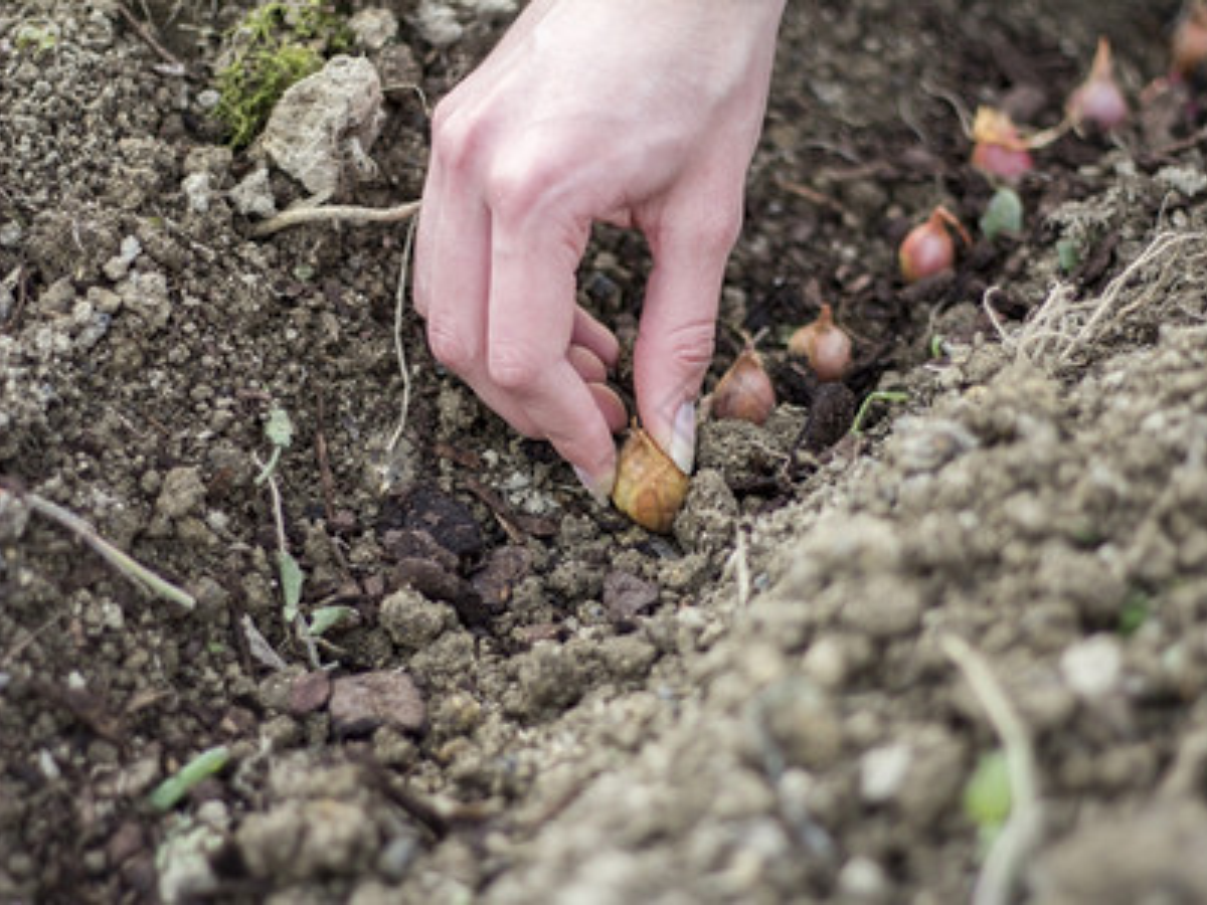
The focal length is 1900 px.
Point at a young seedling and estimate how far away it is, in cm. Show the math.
Location: (285, 556)
Edges: (273, 408), (315, 665)
Size in pixels = √((315 − 273)² + (665 − 408)²) = 260 px
Physical size ≈ 6.5 cm
Depth = focal length × physical size ÷ size in pixels = 1900 × 6.5 ÷ 260 = 47.5 cm
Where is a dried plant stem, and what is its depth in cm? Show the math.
Location: (402, 357)
Edges: (384, 493), (414, 215)
Size in pixels = √((414 − 384)² + (493 − 215)²) = 280 px
Physical size ≈ 7.5 cm
Depth = focal length × physical size ÷ size in pixels = 1900 × 7.5 ÷ 280 = 50.9 cm
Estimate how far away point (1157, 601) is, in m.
0.374
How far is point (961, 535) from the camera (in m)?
0.390
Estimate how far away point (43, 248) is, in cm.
47.3
